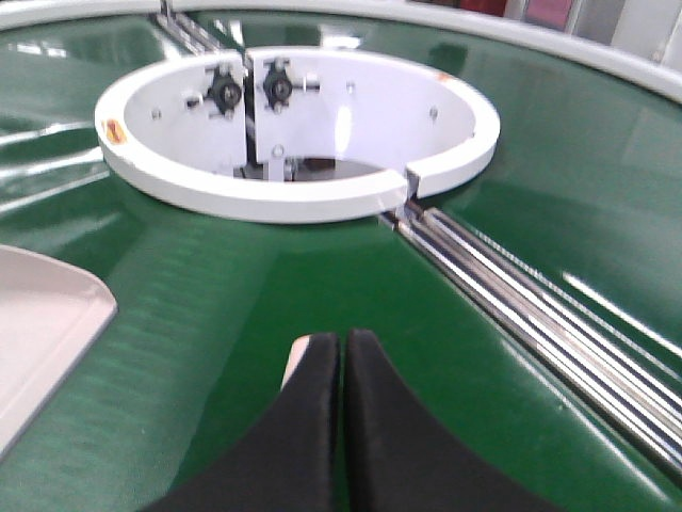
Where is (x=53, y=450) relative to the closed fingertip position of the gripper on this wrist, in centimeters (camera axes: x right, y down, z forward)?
(-20.8, 12.6, 26.8)

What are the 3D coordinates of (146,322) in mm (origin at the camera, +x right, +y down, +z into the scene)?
(-181, 80, 499)

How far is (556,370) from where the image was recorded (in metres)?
0.49

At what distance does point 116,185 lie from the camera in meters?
0.69

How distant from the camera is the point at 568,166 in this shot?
851 mm

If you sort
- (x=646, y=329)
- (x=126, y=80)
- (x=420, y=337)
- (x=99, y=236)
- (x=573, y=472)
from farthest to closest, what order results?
(x=126, y=80) → (x=99, y=236) → (x=646, y=329) → (x=420, y=337) → (x=573, y=472)

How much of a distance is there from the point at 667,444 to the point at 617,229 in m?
0.34

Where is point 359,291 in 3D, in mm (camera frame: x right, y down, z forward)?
(22, 57, 558)

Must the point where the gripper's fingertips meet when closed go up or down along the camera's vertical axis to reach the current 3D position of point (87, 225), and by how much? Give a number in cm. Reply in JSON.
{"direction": "up", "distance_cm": 4.4}

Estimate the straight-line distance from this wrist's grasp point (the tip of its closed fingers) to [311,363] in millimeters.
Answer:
23

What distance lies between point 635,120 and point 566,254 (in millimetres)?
557

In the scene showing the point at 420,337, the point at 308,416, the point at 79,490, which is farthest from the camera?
the point at 420,337

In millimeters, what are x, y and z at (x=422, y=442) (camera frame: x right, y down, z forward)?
(12, 29, 75)

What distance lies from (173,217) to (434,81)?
611 mm

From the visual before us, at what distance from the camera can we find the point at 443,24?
151.9cm

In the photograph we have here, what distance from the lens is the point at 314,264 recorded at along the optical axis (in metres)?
0.59

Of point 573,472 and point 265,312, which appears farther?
point 265,312

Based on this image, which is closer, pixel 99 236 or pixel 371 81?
pixel 99 236

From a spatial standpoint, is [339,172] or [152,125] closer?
[152,125]

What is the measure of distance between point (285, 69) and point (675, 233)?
0.76 meters

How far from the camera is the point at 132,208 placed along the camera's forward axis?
2.140ft

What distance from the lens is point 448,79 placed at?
3.361ft

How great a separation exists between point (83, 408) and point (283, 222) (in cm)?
30.5

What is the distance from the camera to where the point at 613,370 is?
495mm

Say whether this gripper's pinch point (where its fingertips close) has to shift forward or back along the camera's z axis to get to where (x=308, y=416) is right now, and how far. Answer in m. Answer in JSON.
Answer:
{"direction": "back", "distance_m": 0.036}

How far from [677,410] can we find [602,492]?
0.13 metres

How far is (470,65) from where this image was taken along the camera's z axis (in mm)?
1264
